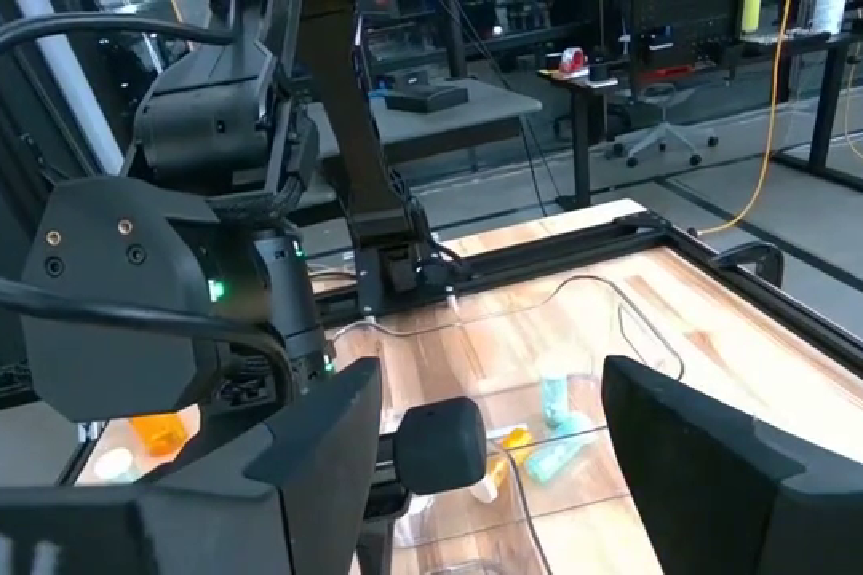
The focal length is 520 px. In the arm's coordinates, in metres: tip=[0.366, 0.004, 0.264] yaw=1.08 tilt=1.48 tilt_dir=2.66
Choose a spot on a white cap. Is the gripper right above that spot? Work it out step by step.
White cap: at (114, 465)
Where the gripper would land: below the image
Error right in the image ≈ -0.328 m
Error up in the image ≈ 0.230 m
Image right, in the arm's axes = (cos(yaw), sin(yaw)) = (cos(1.08), sin(1.08)) = (0.471, 0.882)
Image up, in the arm's axes = (-sin(yaw), cos(yaw)) = (-0.882, 0.471)
Move = error right × image right + error up × image up = -0.328 × (0.471, 0.882) + 0.230 × (-0.882, 0.471) = (-0.357, -0.181) m
Target = tip + move = (0.366, 0.004) + (-0.357, -0.181) = (0.009, -0.177) m
Distance to move = √((-0.357)² + (-0.181)²) = 0.400 m
Lined up (within 0.02 m)? 0.400 ≥ 0.02, so no
